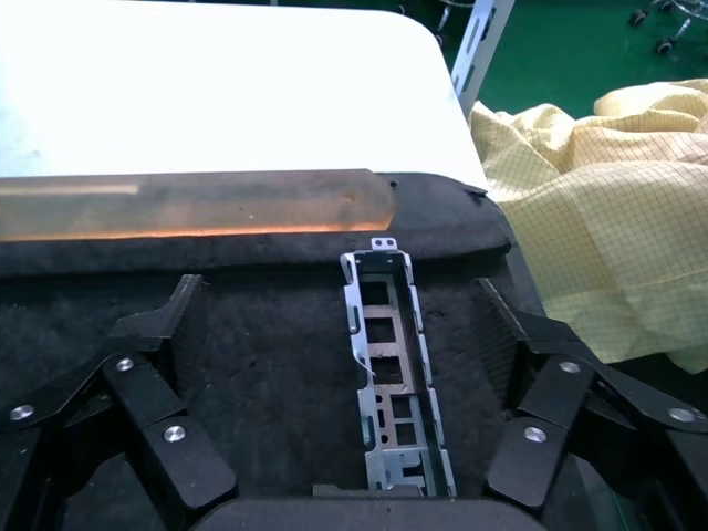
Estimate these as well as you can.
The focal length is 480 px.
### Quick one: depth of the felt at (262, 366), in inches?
9.0

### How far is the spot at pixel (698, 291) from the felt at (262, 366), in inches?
11.6

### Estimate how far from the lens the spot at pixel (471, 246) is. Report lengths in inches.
11.0

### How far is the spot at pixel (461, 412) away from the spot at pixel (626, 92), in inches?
17.2

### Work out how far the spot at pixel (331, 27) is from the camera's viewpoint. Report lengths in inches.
17.6

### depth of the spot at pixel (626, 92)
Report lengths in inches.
20.3

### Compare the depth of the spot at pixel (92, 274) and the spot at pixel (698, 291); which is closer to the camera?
spot at pixel (92, 274)

